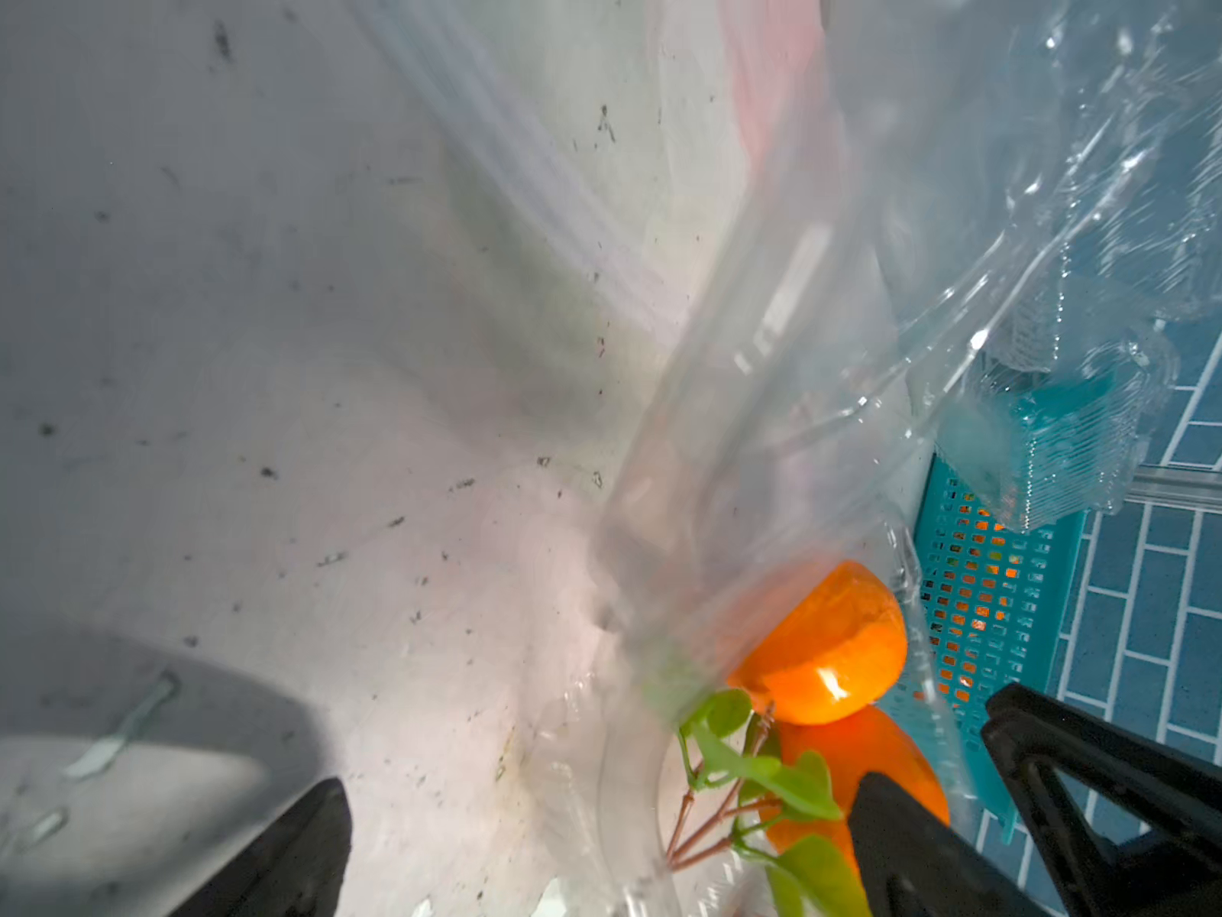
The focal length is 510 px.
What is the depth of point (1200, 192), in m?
0.358
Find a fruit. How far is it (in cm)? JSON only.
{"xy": [824, 666], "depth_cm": 15.6}
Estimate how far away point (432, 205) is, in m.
0.099
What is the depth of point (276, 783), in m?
0.093
